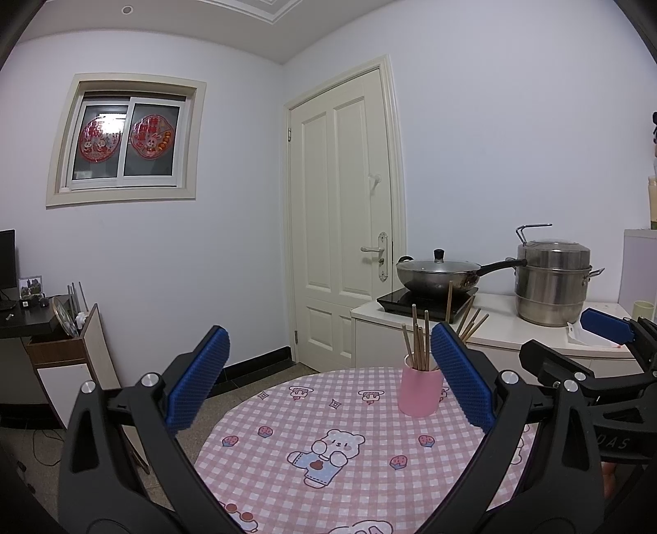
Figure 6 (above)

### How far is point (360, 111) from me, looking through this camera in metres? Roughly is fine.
1.3

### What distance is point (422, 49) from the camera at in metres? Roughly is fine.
1.0

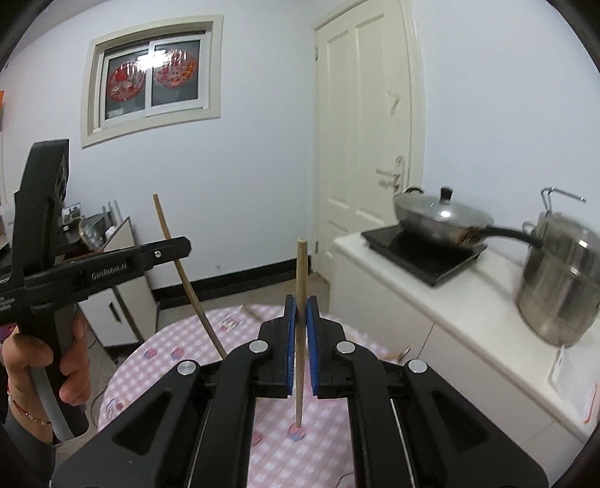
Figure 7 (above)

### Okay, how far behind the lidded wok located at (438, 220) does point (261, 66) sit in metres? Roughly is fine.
0.8

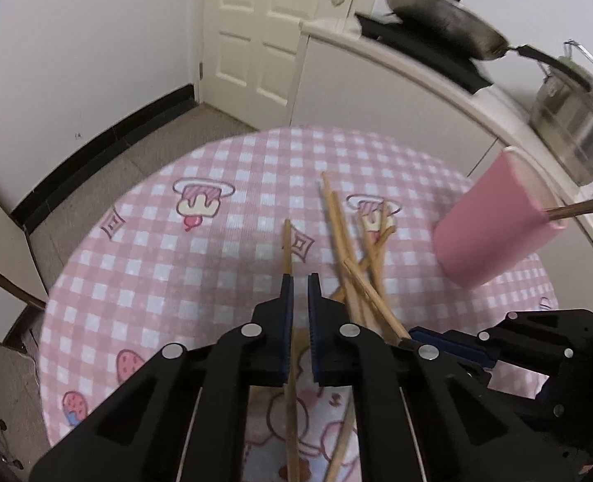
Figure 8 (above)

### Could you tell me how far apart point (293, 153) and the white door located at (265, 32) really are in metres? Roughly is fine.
1.0

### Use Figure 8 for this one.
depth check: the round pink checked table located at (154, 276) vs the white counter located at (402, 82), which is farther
white counter

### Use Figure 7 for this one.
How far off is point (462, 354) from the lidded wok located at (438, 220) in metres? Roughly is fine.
0.3

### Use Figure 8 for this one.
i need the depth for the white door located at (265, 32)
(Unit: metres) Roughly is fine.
0.8

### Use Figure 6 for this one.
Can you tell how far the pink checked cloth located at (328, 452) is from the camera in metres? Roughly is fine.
0.3

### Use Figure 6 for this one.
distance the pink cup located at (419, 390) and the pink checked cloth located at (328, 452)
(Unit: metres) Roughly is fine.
0.2

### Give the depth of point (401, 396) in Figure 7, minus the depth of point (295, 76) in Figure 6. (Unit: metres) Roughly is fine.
-1.6

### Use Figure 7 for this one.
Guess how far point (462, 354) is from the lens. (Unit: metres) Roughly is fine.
0.3

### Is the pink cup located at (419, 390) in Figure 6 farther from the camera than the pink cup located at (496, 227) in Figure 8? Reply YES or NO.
YES

